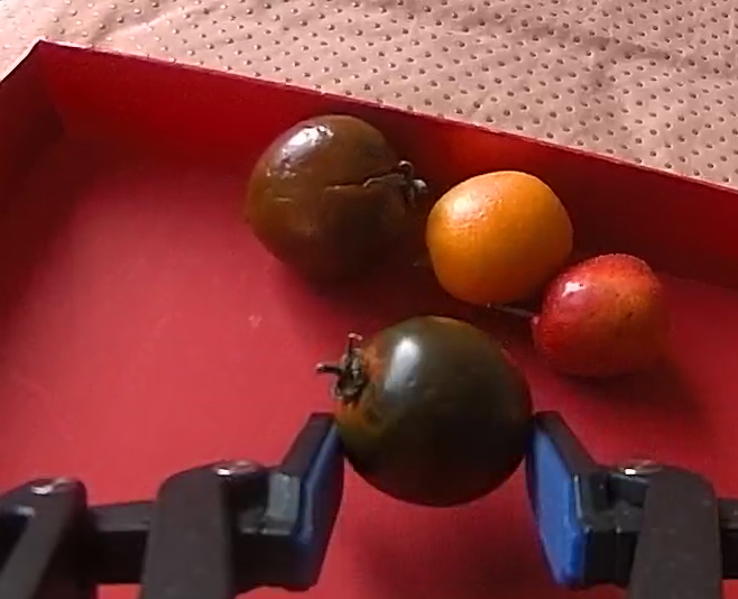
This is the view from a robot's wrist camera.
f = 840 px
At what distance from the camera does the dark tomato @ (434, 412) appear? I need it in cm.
14.0 cm.
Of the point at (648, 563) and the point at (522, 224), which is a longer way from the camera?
The point at (522, 224).
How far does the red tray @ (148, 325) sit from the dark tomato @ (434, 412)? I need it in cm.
9.2 cm.
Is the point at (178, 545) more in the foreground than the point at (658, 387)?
Yes.
